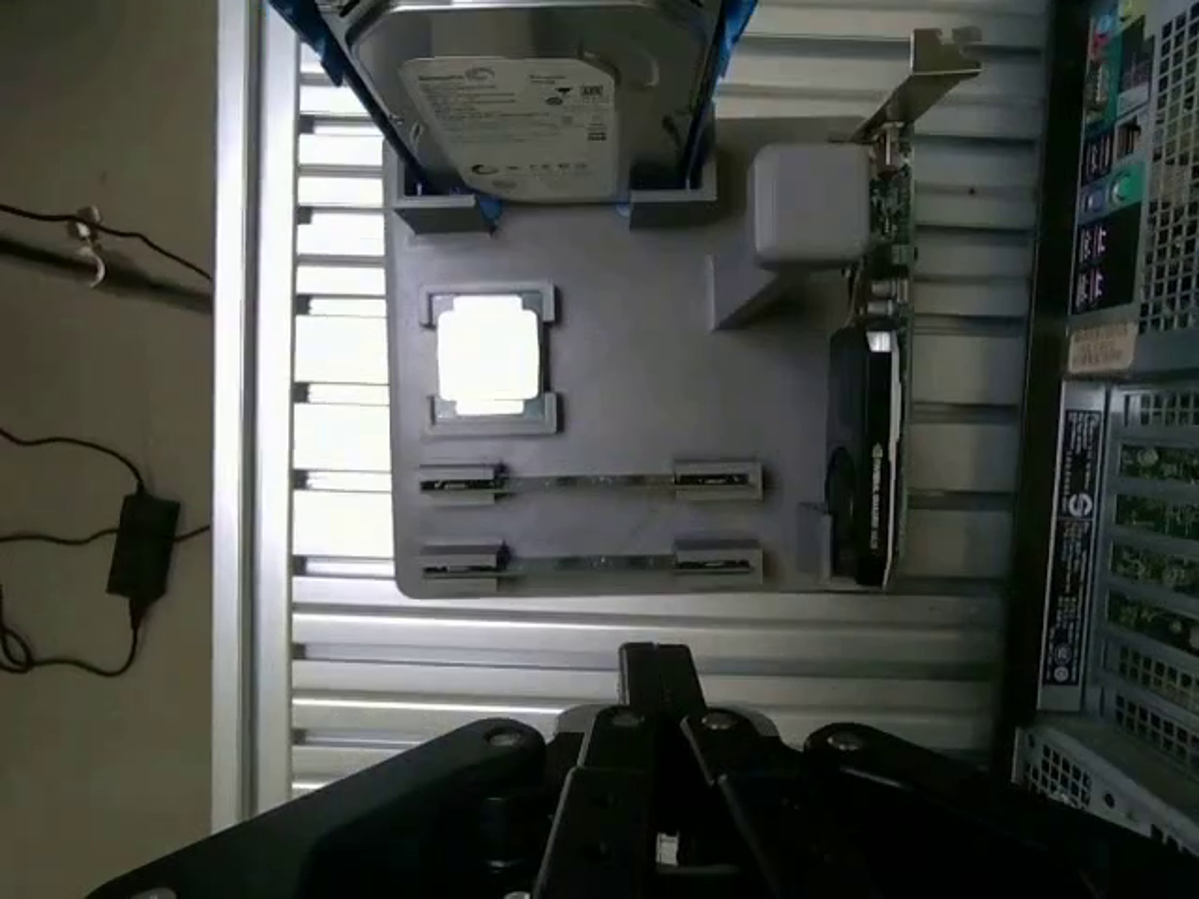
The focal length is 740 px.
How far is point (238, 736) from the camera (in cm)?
33.9
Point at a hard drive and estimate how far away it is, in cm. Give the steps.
Pixel: (534, 102)
Edge pixels: (375, 101), (709, 101)
Size in the image = 709 - 375 = 334 px
Actual size ~ 10.2 cm
Depth = focal length * actual size / size in the image = 740 * 10.2 / 334 = 22.6 cm
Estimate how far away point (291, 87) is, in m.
0.33
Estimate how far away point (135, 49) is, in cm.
122.0
